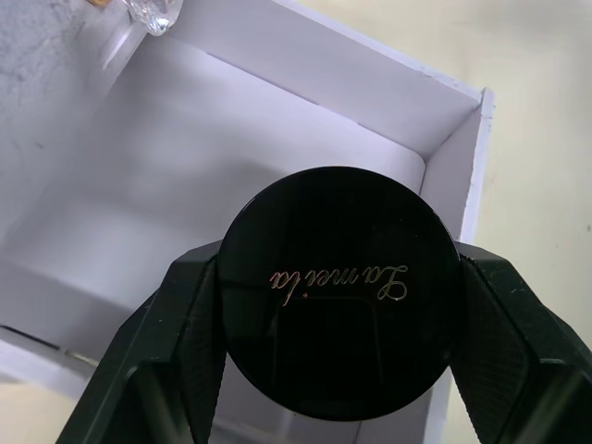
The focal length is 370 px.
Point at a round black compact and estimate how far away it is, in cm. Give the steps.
Location: (342, 295)
Edge pixels: (327, 168), (355, 419)
Size in the image = √((355 - 327)² + (419 - 168)²) = 253 px
True size ≈ 5.1 cm
Depth = focal length × true size / size in the image = 370 × 5.1 / 253 = 7.5 cm
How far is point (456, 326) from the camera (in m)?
0.073
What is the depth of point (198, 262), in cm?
7.5
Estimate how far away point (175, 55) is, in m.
0.160
